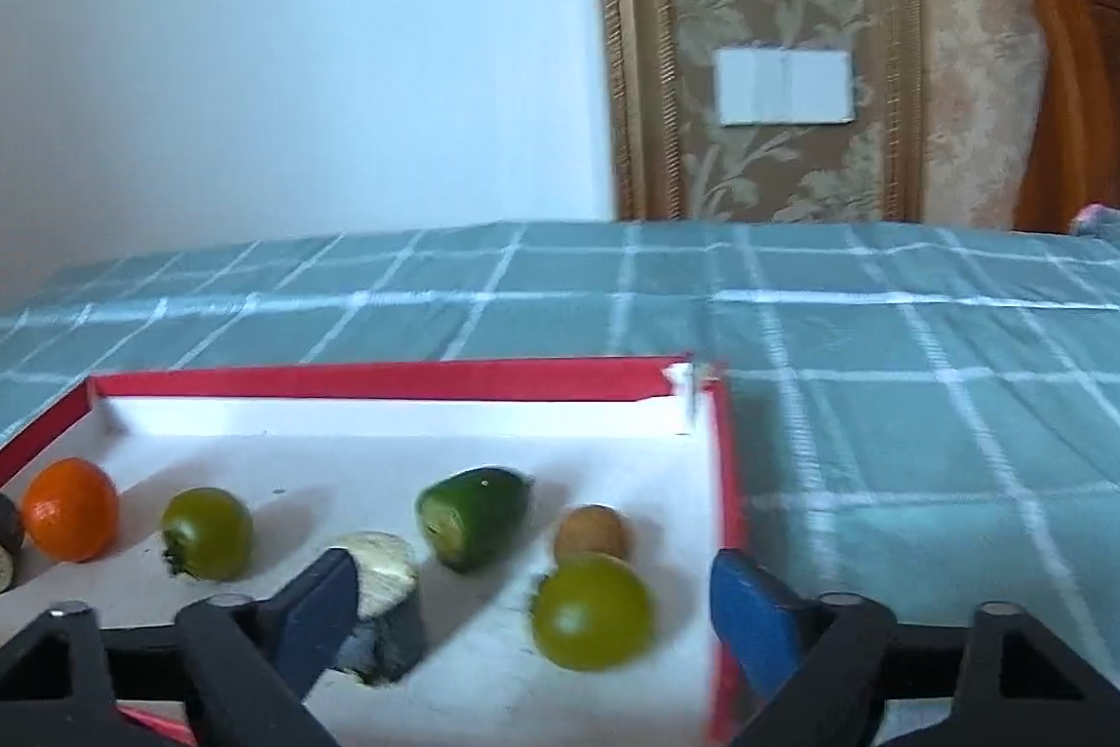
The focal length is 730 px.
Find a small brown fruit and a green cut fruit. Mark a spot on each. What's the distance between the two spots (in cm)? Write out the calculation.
Small brown fruit: pixel (590, 533), depth ≈ 22.1 cm
Green cut fruit: pixel (473, 519), depth ≈ 23.1 cm
Gap in the image plane ≈ 3.7 cm
Depth gap = 23.1 - 22.1 = 1.0 cm
Distance = √(gap in the image plane² + depth gap²) = √(3.7² + 1.0²) = 3.8 cm
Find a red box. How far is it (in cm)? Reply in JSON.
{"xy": [724, 441], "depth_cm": 24.0}
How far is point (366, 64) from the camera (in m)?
0.795
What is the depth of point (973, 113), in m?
0.849
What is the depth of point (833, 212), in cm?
84.0
